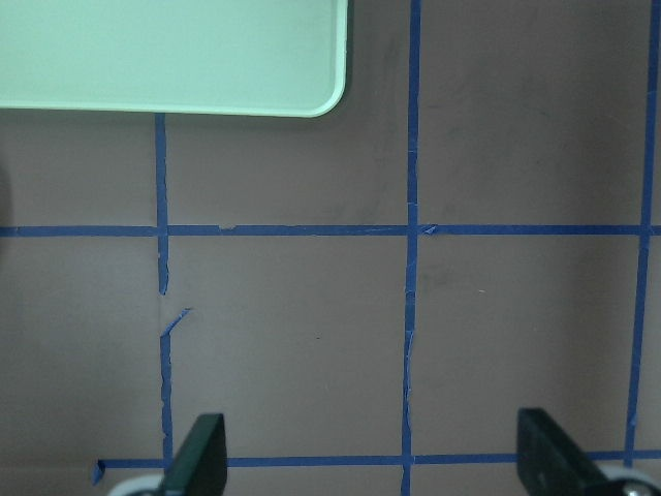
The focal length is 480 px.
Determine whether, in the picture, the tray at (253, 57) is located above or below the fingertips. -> above
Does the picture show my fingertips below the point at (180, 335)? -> yes
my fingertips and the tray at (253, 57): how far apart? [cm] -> 38.6
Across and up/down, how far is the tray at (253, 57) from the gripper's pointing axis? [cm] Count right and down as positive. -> [-8.9, -20.8]
